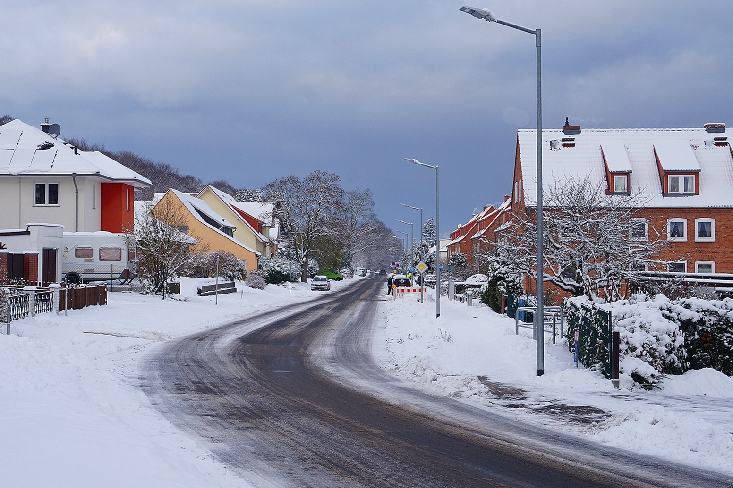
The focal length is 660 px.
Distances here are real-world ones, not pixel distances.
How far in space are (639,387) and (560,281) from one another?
10.9 metres

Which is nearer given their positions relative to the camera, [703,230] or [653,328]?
[653,328]

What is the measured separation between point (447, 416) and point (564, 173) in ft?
115

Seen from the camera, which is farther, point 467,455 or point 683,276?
point 683,276

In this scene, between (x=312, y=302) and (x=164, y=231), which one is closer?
(x=164, y=231)

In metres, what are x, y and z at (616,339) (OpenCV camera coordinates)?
(4.75, 1.81, 12.50)

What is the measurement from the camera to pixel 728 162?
42.7m

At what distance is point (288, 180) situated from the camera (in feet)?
226

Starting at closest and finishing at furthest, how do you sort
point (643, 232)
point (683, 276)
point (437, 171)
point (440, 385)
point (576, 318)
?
point (440, 385) → point (576, 318) → point (683, 276) → point (437, 171) → point (643, 232)

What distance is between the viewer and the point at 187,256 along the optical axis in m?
32.6

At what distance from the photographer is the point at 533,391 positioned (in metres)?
12.2

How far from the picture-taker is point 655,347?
12770mm

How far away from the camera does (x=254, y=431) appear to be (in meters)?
8.92

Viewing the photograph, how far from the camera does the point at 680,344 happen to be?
42.6ft

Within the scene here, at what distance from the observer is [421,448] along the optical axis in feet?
26.7

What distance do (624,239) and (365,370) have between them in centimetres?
1261

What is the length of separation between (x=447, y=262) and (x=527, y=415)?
193 ft

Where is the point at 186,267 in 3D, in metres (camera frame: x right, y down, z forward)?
(-9.17, 1.19, 33.49)

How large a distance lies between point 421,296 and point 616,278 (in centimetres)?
1918

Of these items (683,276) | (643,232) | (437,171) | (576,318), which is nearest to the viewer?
(576,318)

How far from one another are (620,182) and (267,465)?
1543 inches

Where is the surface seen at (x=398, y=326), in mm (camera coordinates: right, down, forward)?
(1290, 3291, 26245)

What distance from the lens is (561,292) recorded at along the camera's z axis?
40933 mm
